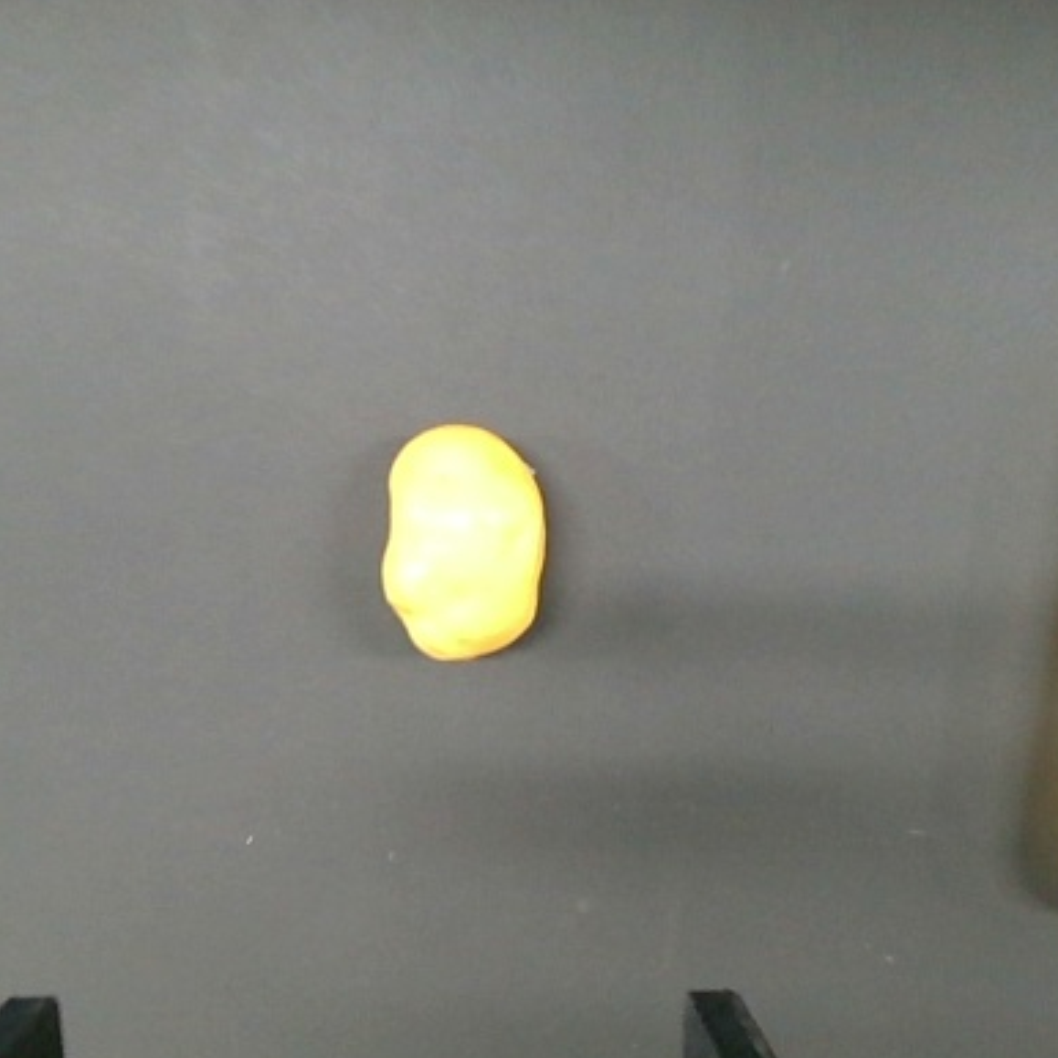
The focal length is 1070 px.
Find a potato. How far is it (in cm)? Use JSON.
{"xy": [461, 544], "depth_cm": 41.4}
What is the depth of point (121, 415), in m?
0.451
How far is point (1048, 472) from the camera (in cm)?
43.9
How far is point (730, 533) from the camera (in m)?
0.453
